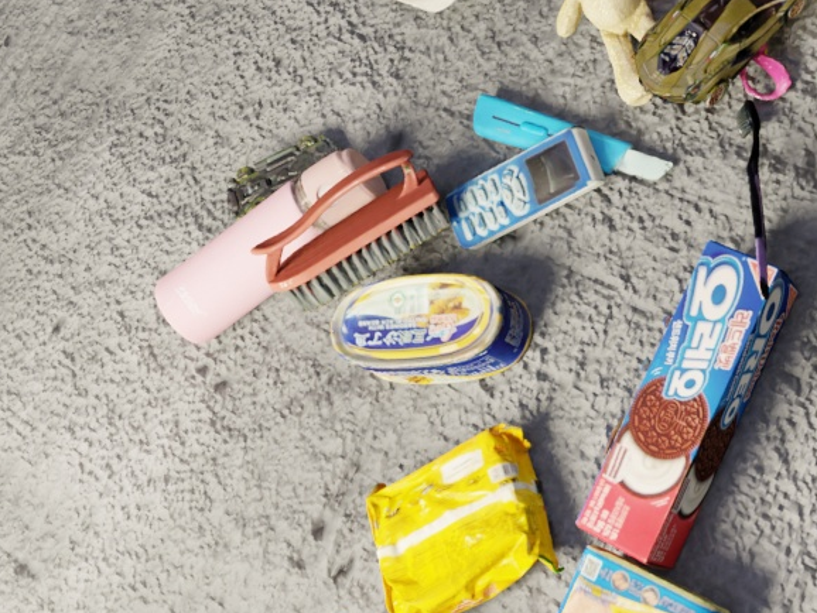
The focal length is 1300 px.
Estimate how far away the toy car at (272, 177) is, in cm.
109.2
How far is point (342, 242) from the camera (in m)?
0.951
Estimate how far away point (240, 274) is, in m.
1.015
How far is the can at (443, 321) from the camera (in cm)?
96.1
